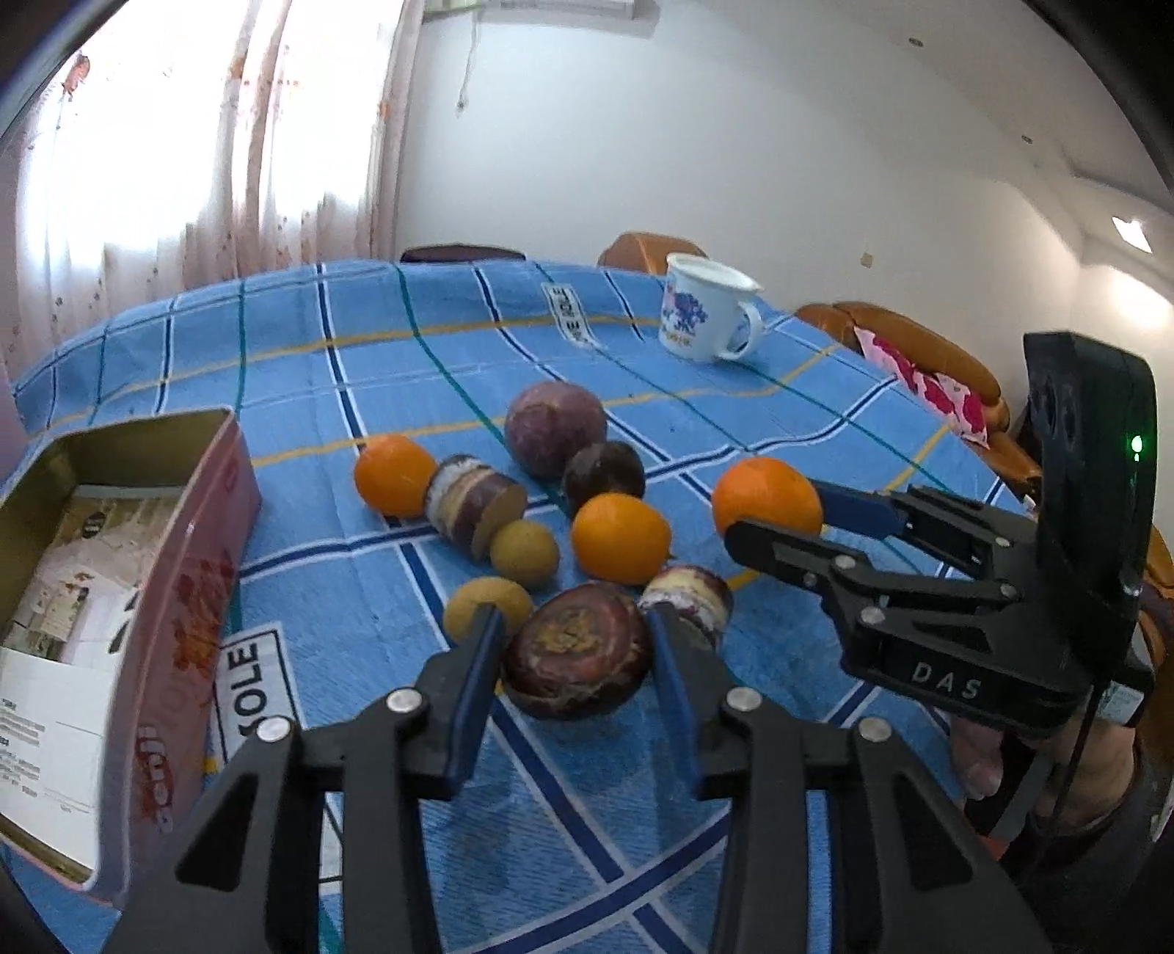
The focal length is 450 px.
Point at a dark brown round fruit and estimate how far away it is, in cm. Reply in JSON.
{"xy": [580, 657], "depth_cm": 10.0}
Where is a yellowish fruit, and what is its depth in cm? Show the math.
Position in the image: (523, 551)
Opposite edges: (494, 536), (557, 567)
Apparent span = sqrt((557 - 494)^2 + (567 - 536)^2) = 70 px
True span ≈ 2.6 cm
Distance from the camera = focal length * true span / apparent span = 450 * 2.6 / 70 = 16.7 cm
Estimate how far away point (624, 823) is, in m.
0.102
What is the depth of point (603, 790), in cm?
11.0
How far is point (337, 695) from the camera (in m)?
0.118
